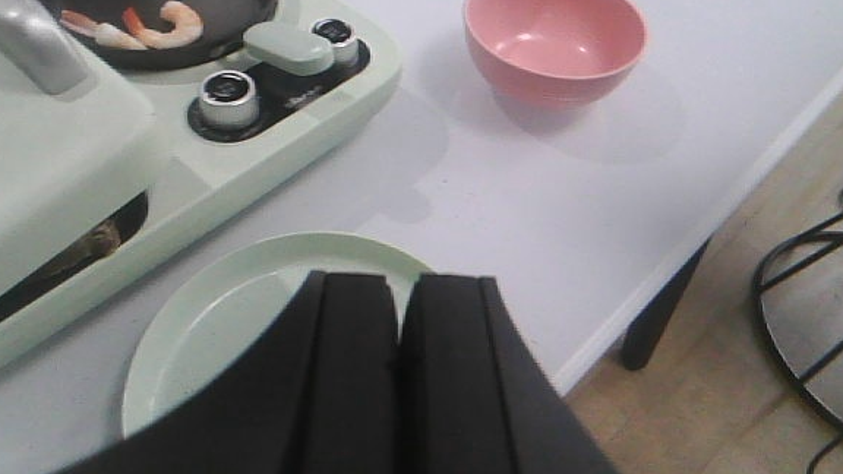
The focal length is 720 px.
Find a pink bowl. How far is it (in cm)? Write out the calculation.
Location: (556, 40)
Edges: (465, 16), (636, 59)
Apparent span = √((636 − 465)² + (59 − 16)²) = 176 px
Physical span ≈ 13.0 cm
Depth = focal length × physical span ÷ apparent span = 720 × 13.0 ÷ 176 = 53.2 cm
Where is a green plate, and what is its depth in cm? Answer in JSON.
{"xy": [221, 310], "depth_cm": 40.0}
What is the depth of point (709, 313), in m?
1.410
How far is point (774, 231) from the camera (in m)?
1.563
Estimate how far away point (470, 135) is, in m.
0.523
